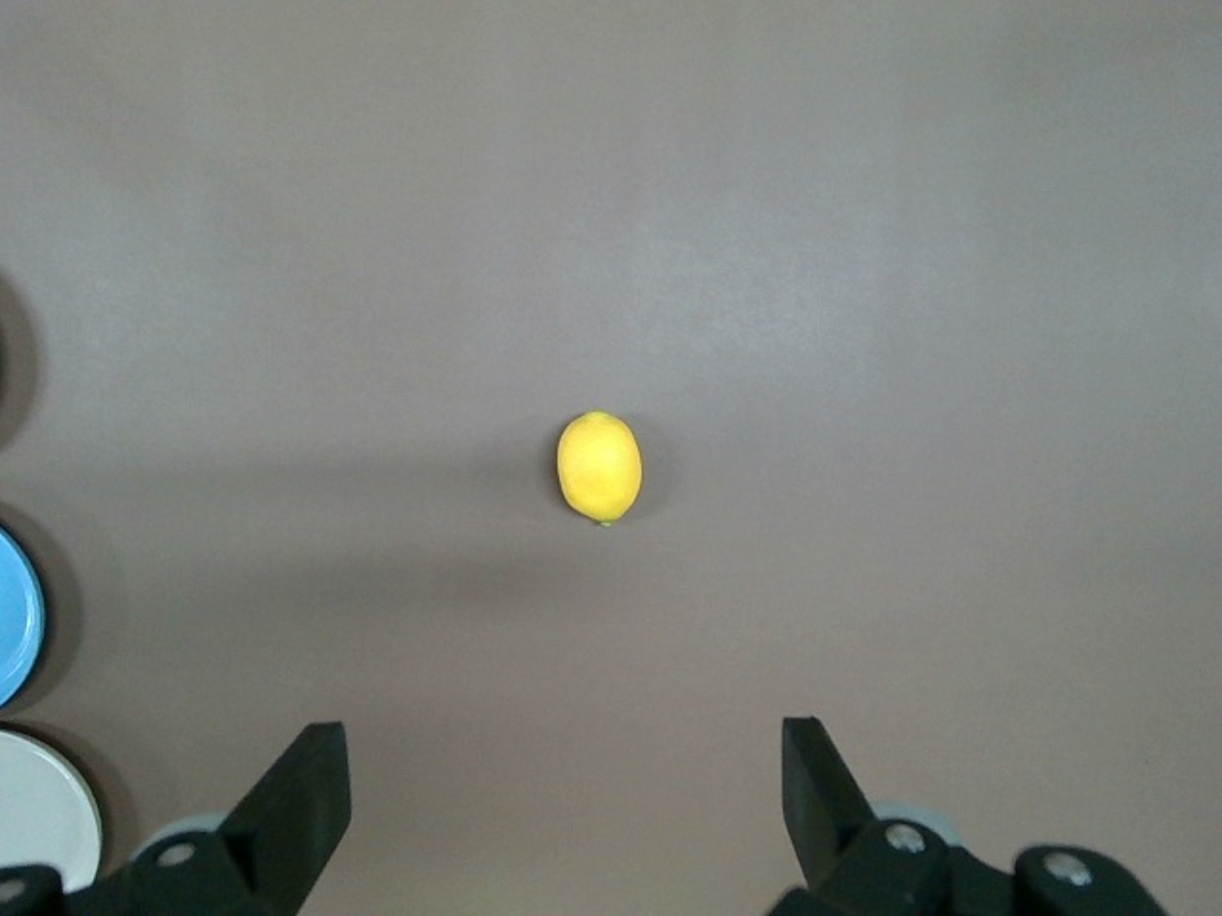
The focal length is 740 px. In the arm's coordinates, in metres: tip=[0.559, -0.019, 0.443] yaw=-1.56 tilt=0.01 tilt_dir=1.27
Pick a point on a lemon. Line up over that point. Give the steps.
Lemon: pixel (596, 457)
Going straight down, the gripper lands at: (601, 485)
Offset right in the image ≈ -0.003 m
Offset up in the image ≈ 0.020 m
Image right, in the arm's axes = (cos(yaw), sin(yaw)) = (cos(-1.56), sin(-1.56)) = (0.011, -1.000)
Image up, in the arm's axes = (-sin(yaw), cos(yaw)) = (1.000, 0.011)
Move = offset right × image right + offset up × image up = -0.003 × (0.011, -1.000) + 0.020 × (1.000, 0.011) = (0.020, 0.003) m
New position = tip + move = (0.559, -0.019) + (0.020, 0.003) = (0.579, -0.016) m
Length of the move = √(0.020² + 0.003²) = 0.02022 m
Lined up already (within 0.02 m)? 0.02022 ≥ 0.02, so no
